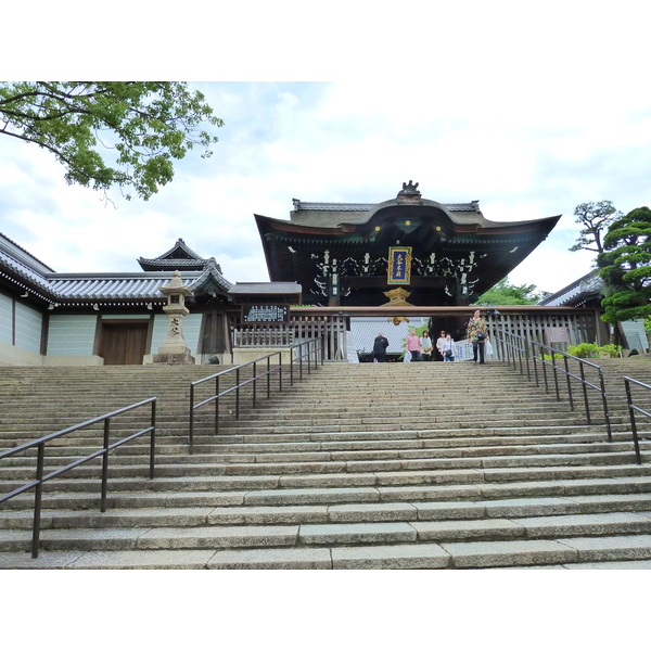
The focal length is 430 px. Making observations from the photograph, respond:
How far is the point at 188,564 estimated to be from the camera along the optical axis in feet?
10.1

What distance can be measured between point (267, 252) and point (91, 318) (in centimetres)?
725

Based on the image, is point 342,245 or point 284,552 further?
point 342,245

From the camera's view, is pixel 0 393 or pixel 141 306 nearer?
pixel 0 393

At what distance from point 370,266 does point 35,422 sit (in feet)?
35.8

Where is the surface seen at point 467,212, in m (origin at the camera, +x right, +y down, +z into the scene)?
(6.24, -4.99, 18.72)

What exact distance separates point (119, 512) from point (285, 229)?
1034 cm

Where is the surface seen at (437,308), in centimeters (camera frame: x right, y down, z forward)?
(327, -49, 1238)

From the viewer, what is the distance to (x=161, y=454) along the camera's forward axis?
538cm

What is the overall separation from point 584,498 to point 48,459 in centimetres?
613

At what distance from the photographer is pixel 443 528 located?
3535 millimetres

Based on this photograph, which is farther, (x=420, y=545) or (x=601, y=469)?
(x=601, y=469)

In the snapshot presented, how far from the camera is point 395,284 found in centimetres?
1462

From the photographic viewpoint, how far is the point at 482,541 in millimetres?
3455

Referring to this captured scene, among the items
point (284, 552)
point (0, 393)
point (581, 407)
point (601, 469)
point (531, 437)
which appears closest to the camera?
point (284, 552)

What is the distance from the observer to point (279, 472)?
15.9ft

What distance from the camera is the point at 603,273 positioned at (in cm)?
1223

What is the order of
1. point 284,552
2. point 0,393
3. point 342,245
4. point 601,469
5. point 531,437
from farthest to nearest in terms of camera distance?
point 342,245 > point 0,393 > point 531,437 > point 601,469 > point 284,552

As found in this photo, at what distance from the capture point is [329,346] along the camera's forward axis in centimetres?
1192

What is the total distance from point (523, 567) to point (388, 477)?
164 cm

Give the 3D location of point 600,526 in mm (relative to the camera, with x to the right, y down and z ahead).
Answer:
(2328, 1704, 3598)

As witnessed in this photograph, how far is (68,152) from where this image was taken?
8398 millimetres

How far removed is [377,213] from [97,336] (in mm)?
11273
